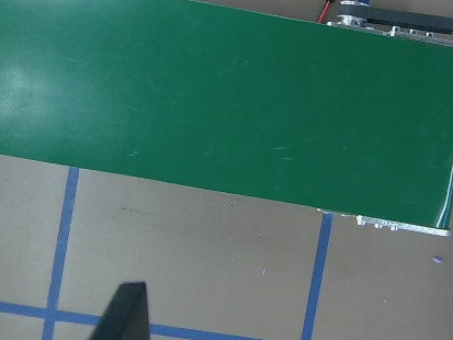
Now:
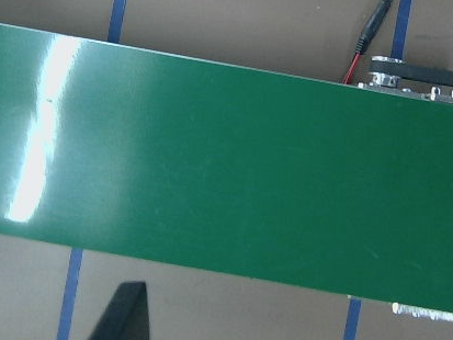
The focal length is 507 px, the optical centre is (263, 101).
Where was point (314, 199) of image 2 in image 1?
[287, 124]
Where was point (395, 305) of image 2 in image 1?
[359, 218]
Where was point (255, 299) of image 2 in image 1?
[235, 224]
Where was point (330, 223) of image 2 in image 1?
[302, 145]
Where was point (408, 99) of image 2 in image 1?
[370, 34]
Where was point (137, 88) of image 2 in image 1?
[128, 24]
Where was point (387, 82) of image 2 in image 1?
[354, 23]
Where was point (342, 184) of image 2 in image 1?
[312, 111]
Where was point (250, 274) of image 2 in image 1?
[231, 191]
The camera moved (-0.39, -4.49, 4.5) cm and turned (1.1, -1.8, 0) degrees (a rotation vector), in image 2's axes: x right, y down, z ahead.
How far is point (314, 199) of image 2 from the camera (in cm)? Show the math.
Same point in image 1: (287, 124)
Lens distortion: small
With the camera's turn undone = (287, 124) rotated by (-1.1, 1.8, 0) degrees = (303, 134)
Parallax in y = 134 − 199 = -65 px
Pixels from centre = 134 − 101 = 33 px
Depth = (focal length × move down − pixels from centre × move ahead) ÷ parallax = (507 × (-4.49) − 33 × 4.5) ÷ (-65) = (-2276.43 − 148.5) ÷ (-65) = -2424.93 ÷ (-65) = 37.3 cm
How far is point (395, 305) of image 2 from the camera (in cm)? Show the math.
Same point in image 1: (359, 218)
Lens distortion: small
With the camera's turn undone = (359, 218) rotated by (-1.1, 1.8, 0) degrees = (376, 229)
Parallax in y = 229 − 305 = -76 px
Pixels from centre = 229 − 101 = 128 px
Depth = (focal length × move down − pixels from centre × move ahead) ÷ parallax = (507 × (-4.49) − 128 × 4.5) ÷ (-76) = (-2276.43 − 576) ÷ (-76) = -2852.43 ÷ (-76) = 37.5 cm
